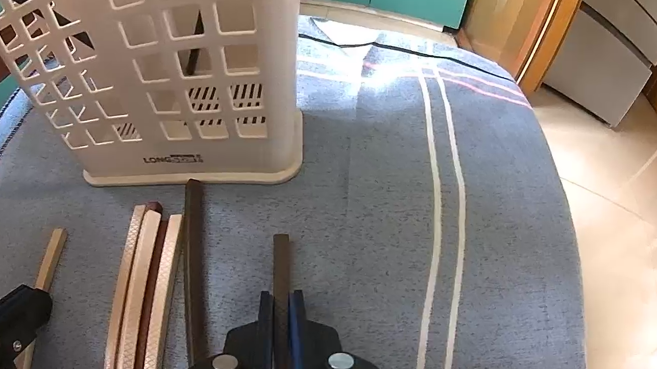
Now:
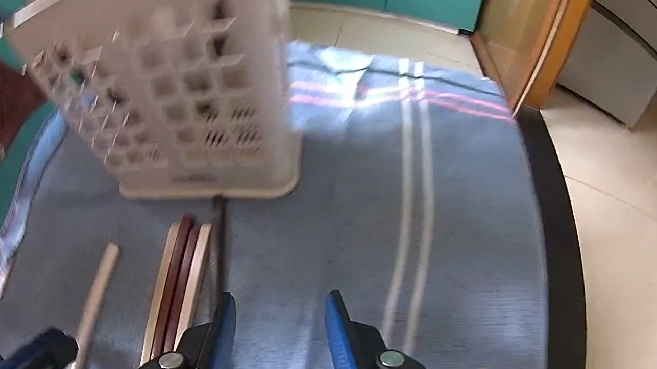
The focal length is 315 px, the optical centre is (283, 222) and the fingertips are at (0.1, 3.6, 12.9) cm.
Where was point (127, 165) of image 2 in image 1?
[93, 143]
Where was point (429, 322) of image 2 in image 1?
[469, 330]
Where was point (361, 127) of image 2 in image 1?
[374, 104]
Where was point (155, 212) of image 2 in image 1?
[123, 201]
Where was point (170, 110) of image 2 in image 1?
[147, 64]
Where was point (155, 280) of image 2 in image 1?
[117, 275]
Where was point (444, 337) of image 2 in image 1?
[486, 345]
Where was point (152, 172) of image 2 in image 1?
[122, 149]
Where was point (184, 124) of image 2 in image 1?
[164, 82]
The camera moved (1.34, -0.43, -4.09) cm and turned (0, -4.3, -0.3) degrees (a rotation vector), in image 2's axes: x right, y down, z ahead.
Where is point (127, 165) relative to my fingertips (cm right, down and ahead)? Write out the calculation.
Same point in image 1: (93, 143)
Lens distortion: too large to triangulate
Depth by eye ≈ 19.2 cm
Right of the camera ≈ -10.5 cm
Down from the camera ≈ -3.9 cm
From the fingertips = (right, down, depth) - fingertips = (-10.5, -3.9, 19.2) - (0.1, 3.6, 12.9) = (-10.6, -7.5, 6.3) cm
Is that point where the fingertips would close? no
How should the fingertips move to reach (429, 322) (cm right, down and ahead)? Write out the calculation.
Same point in image 1: (469, 330)
Lens distortion: too large to triangulate
Depth by eye ≈ 15.0 cm
Right of the camera ≈ 7.8 cm
Down from the camera ≈ 5.4 cm
From the fingertips = (right, down, depth) - fingertips = (7.8, 5.4, 15.0) - (0.1, 3.6, 12.9) = (7.7, 1.8, 2.1) cm
Is that point where the fingertips would close? no
